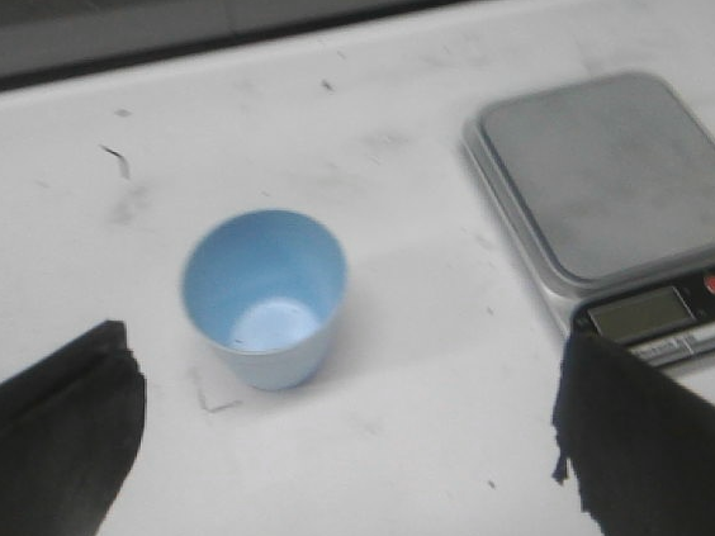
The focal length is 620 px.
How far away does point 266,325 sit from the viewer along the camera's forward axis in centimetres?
35.8

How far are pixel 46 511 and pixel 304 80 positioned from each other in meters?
0.411

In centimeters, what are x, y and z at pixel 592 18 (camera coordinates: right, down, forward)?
(19.3, -20.5, 50.1)

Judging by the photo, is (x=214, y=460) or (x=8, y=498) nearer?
(x=8, y=498)

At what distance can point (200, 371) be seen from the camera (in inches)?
13.52

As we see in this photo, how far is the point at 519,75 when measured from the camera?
46.3 centimetres

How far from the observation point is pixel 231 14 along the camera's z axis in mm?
447

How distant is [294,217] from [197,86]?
0.662ft

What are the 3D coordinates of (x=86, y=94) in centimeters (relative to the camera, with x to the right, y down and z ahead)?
(-19.4, -12.5, 44.3)

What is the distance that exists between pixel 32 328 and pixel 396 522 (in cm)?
22.3

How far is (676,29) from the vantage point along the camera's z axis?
49.8 cm

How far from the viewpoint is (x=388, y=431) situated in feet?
1.085

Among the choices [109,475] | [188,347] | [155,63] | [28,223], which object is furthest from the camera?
[155,63]

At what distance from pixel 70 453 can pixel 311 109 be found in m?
0.381

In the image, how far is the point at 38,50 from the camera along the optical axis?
0.426 metres

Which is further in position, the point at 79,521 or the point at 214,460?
the point at 214,460

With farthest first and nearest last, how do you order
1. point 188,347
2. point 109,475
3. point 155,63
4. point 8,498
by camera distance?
point 155,63 > point 188,347 > point 109,475 > point 8,498

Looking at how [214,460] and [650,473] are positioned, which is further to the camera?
[214,460]

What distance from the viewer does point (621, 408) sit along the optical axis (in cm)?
9.1

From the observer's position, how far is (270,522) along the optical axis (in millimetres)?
307

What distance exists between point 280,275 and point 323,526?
0.127 m

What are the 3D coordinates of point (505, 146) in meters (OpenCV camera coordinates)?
(0.091, -0.075, 0.381)

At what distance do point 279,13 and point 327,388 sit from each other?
0.940 ft
